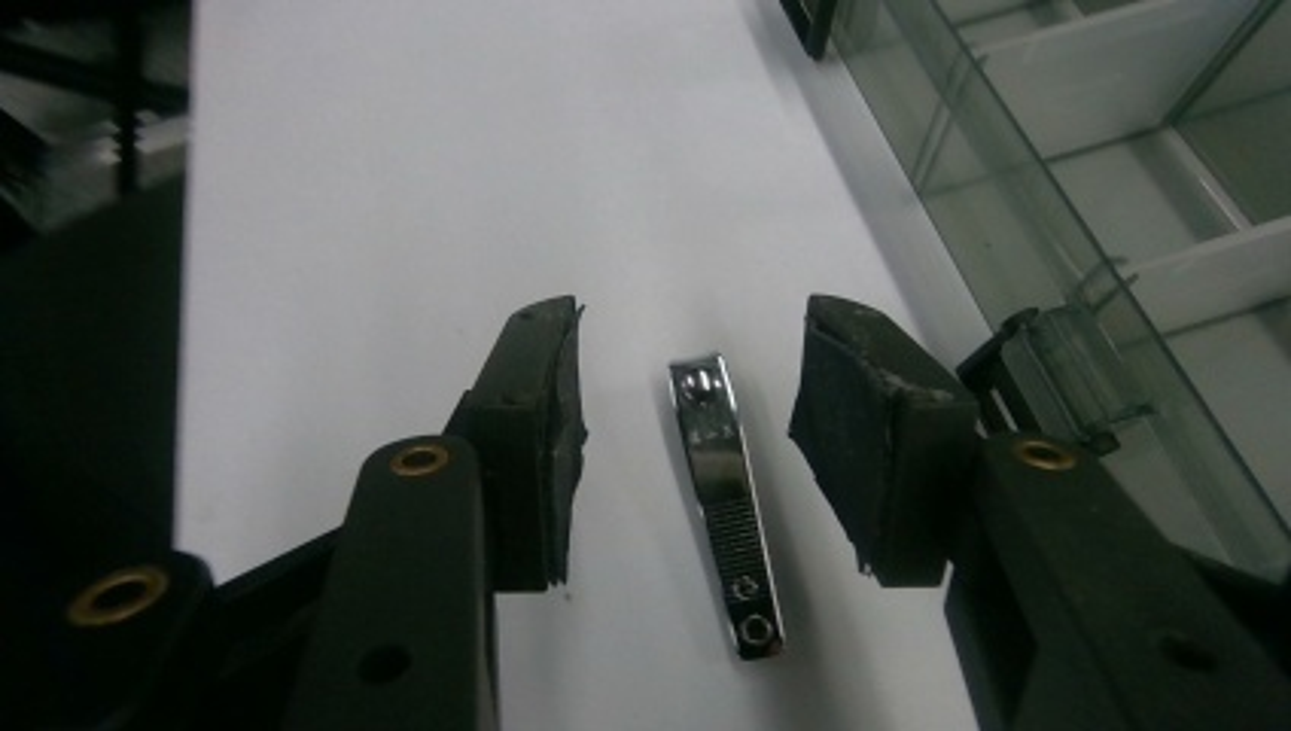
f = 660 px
End to end, the chrome nail clipper spans about 0.055 m.
Looking through the camera, the chrome nail clipper is about 0.124 m away.
